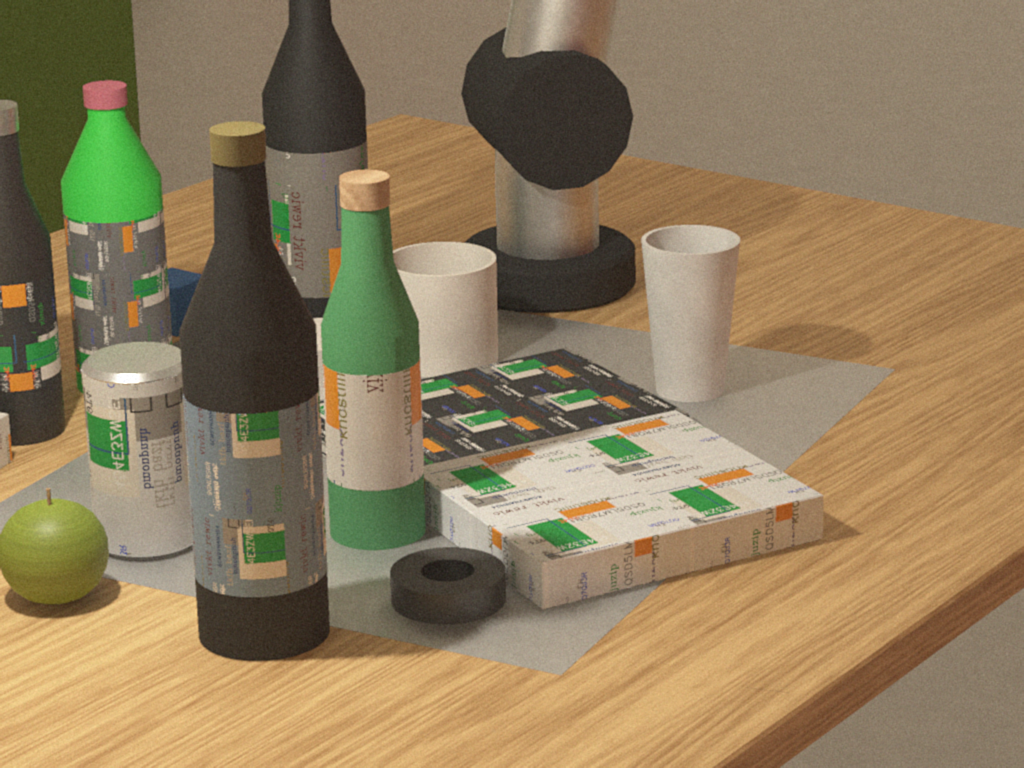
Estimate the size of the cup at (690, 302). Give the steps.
Actual span ≈ 12.5 cm
Edge pixels: (690, 225), (690, 401)
Span in the image = 401 − 225 = 176 px
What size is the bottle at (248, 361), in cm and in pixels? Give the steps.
Actual span ≈ 30.6 cm
Edge pixels: (237, 121), (263, 660)
Span in the image = √((263 − 237)² + (660 − 121)²) = 540 px
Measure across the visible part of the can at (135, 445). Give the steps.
Actual span ≈ 13.3 cm
Edge pixels: (129, 342), (143, 559)
Span in the image = √((143 − 129)² + (559 − 342)²) = 217 px
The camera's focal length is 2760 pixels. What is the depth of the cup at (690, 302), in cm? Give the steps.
Depth = focal length × actual span ÷ span in the image = 2760 × 12.5 ÷ 176 = 196.0 cm
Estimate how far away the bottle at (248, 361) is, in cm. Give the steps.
Depth = focal length × actual span ÷ span in the image = 2760 × 30.6 ÷ 540 = 156.4 cm
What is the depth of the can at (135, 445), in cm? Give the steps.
Depth = focal length × actual span ÷ span in the image = 2760 × 13.3 ÷ 217 = 169.2 cm
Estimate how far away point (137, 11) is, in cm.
606.2
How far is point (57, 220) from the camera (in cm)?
384.1
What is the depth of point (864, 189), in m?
4.685
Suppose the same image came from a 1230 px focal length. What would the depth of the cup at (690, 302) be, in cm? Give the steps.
Depth = focal length × actual span ÷ span in the image = 1230 × 12.5 ÷ 176 = 87.4 cm
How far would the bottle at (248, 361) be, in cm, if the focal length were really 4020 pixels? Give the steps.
Depth = focal length × actual span ÷ span in the image = 4020 × 30.6 ÷ 540 = 227.8 cm
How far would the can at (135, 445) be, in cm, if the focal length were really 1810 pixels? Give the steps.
Depth = focal length × actual span ÷ span in the image = 1810 × 13.3 ÷ 217 = 110.9 cm
